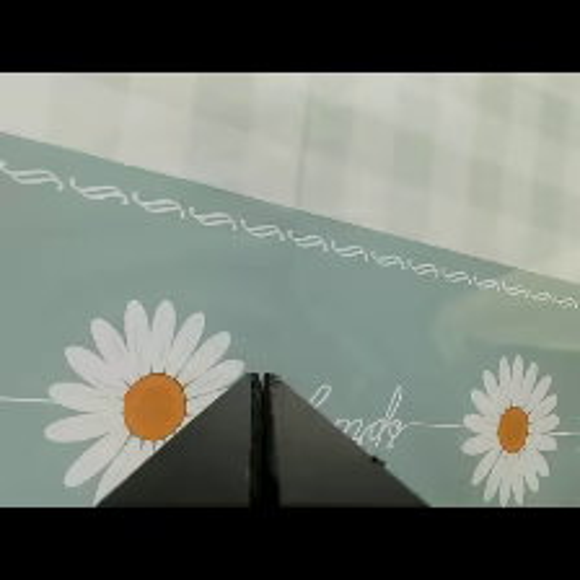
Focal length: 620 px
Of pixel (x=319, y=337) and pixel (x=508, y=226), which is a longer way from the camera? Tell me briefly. Ranking pixel (x=319, y=337) and pixel (x=508, y=226) by depth, the farther comes out as pixel (x=508, y=226).
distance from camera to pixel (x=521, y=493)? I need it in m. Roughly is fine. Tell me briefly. Pixel (x=521, y=493) is at a depth of 0.51 metres.
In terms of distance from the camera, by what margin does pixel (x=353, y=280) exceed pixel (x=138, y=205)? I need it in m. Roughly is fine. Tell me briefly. Relative to the camera, pixel (x=353, y=280) is deeper than pixel (x=138, y=205) by 0.08 metres.
